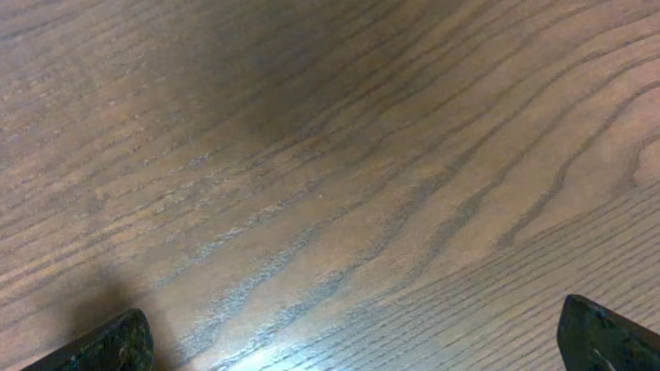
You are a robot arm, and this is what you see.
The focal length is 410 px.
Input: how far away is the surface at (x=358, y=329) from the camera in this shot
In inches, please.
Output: 7.7 inches
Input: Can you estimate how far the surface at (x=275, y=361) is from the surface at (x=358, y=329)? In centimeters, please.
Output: 4.3 centimeters
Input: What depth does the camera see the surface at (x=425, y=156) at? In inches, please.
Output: 7.9 inches
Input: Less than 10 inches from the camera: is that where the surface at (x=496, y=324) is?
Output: yes
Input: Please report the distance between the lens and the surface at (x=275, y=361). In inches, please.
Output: 7.7 inches
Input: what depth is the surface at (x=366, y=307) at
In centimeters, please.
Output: 19.7 centimeters
